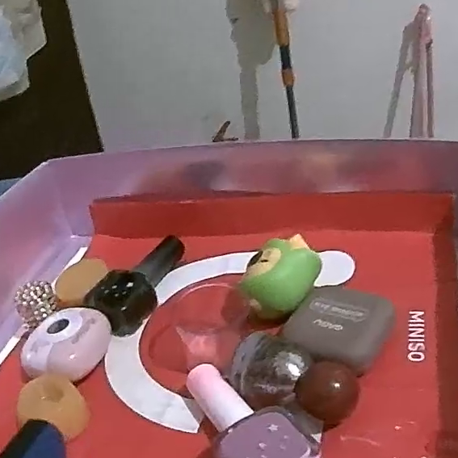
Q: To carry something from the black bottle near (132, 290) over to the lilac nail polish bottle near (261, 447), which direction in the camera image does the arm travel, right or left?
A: right
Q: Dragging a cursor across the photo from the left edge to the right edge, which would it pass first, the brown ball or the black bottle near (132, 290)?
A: the black bottle
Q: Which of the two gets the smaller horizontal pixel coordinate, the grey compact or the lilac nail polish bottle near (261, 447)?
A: the lilac nail polish bottle
